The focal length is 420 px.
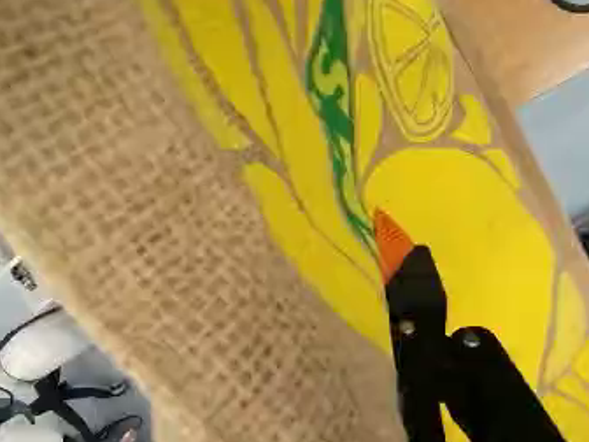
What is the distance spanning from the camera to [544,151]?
110.0cm

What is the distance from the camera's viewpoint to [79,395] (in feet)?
7.827

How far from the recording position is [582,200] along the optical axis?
1.103m

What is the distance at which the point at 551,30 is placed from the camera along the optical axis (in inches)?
17.46

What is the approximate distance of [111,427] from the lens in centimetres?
243.0

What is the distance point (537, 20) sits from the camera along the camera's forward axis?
1.466 feet

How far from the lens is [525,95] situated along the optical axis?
482 millimetres
